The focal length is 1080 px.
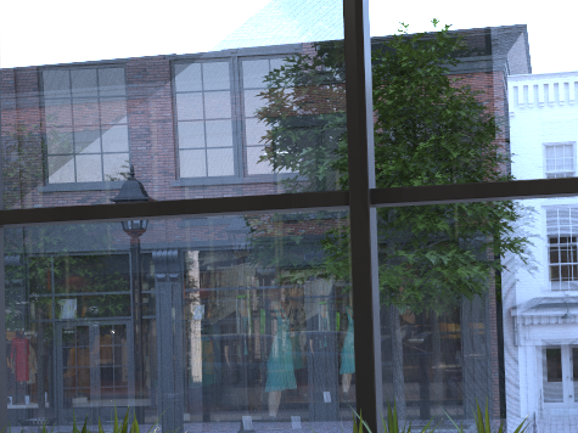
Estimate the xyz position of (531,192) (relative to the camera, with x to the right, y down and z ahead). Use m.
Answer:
(1.17, -0.11, 5.17)

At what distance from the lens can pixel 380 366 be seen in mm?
5381

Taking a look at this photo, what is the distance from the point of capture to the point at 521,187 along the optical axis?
17.0ft

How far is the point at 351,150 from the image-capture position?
5.36m

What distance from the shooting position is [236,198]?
553cm

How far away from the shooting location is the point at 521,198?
17.4 ft

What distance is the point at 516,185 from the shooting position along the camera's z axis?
519cm

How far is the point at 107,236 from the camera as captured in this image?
73.0ft

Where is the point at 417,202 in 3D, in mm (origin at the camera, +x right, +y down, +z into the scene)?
(640, -68, 5336)

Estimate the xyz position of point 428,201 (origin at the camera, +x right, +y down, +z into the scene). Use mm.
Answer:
(689, -74, 5295)

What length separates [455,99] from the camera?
66.8 ft

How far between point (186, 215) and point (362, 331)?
1.13 meters

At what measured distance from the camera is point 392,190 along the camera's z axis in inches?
210
